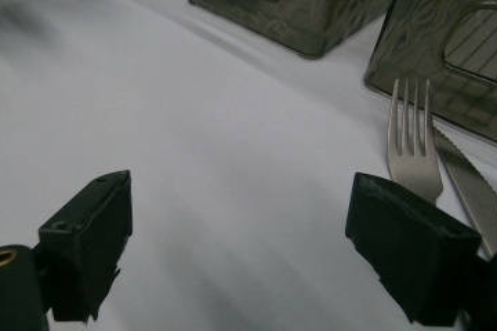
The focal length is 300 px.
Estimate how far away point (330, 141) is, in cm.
16.7
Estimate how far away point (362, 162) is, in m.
0.157
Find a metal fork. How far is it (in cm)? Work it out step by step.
Pixel: (413, 168)
Edge pixels: (388, 144), (432, 139)
Size in the image = sqrt((432 - 388)**2 + (144 - 139)**2) = 44 px
True size ~ 2.3 cm
Depth = focal length * true size / size in the image = 300 * 2.3 / 44 = 15.7 cm
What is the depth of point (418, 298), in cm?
6.5
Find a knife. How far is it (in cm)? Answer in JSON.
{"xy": [476, 195], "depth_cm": 13.8}
